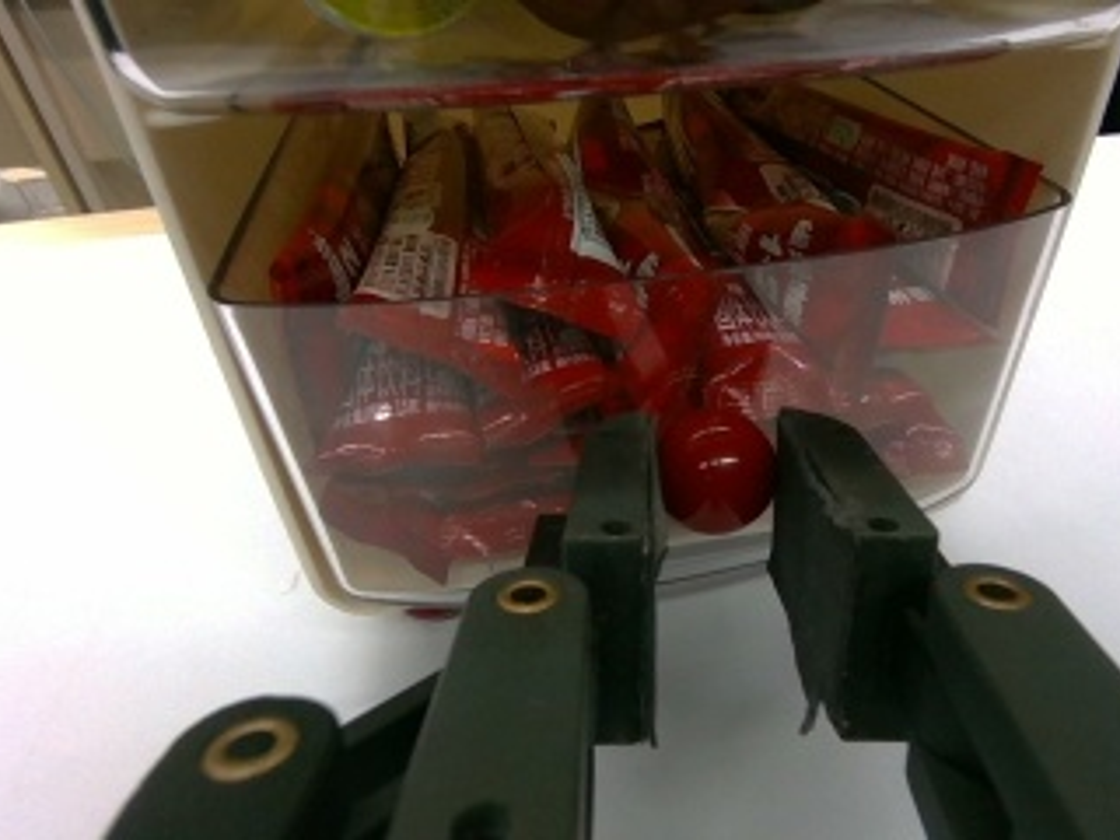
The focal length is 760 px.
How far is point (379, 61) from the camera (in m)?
0.084
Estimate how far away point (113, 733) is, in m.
0.136
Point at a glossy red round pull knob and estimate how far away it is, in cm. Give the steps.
Pixel: (712, 474)
Edge pixels: (715, 407), (715, 533)
Apparent span = 533 - 407 = 126 px
Physical span ≈ 1.5 cm
Distance = focal length * physical span / apparent span = 760 * 1.5 / 126 = 9.0 cm
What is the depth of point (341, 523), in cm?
11.9
